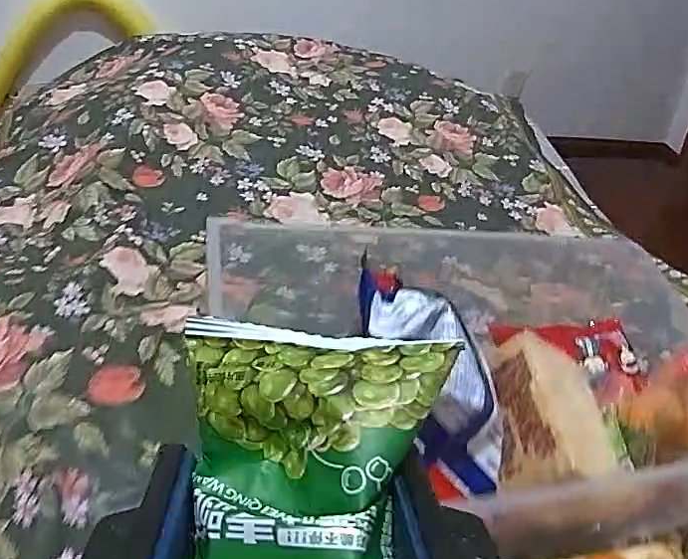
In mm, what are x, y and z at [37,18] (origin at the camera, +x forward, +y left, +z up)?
(1227, 711, 632)

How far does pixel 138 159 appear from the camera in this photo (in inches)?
19.93

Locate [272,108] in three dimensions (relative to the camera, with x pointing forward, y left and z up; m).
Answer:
(0.631, 0.074, 0.182)

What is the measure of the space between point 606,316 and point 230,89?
1.493 feet

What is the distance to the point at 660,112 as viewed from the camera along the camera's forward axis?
2.114 meters

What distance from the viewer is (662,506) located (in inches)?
9.30

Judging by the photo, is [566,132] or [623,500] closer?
[623,500]

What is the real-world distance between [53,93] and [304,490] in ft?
2.418

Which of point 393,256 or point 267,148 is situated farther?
point 267,148

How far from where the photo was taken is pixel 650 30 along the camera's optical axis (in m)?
1.844

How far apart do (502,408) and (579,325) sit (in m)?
0.123

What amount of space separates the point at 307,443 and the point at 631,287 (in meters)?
0.298

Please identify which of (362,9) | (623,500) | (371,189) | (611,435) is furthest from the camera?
(362,9)

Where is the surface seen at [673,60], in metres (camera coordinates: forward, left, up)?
(1.958, -1.246, 0.827)

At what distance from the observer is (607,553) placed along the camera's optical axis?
233 mm

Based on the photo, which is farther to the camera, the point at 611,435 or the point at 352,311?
the point at 352,311

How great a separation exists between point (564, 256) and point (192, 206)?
30.0cm

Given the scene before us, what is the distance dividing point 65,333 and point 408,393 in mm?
257

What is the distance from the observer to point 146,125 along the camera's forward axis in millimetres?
536

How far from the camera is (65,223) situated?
1.417 ft

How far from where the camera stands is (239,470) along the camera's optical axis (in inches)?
4.01

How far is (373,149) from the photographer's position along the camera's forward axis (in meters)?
0.628

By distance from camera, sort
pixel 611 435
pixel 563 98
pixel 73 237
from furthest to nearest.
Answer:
pixel 563 98, pixel 73 237, pixel 611 435
